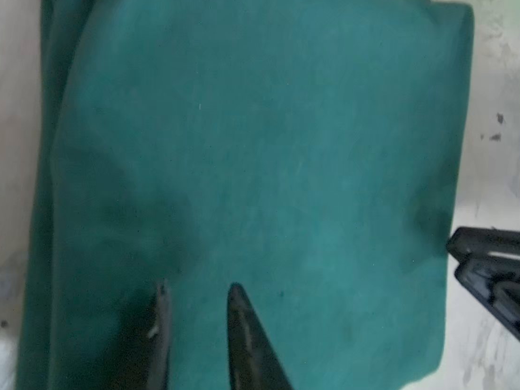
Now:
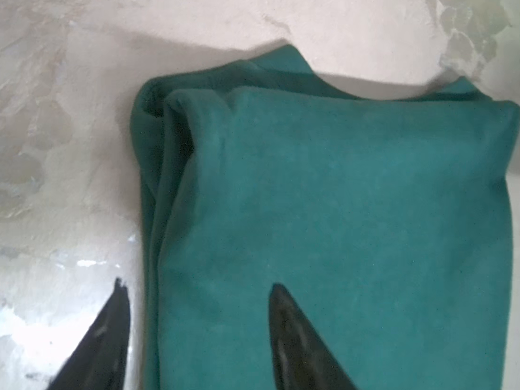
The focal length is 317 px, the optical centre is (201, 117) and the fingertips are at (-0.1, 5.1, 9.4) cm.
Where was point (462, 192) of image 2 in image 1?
[418, 86]
